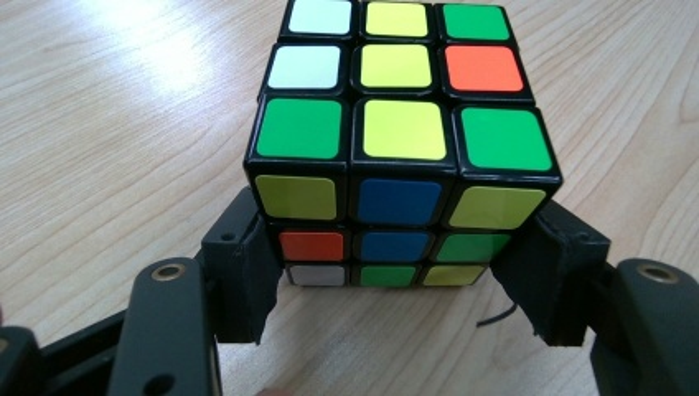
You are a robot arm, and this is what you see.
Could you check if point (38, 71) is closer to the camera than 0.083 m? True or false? False.
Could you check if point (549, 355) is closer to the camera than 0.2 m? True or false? True.
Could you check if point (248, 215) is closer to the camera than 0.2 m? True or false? True.
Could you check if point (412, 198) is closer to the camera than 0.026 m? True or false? False.
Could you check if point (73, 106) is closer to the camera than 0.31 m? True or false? True.
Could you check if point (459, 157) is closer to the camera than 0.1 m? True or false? True.
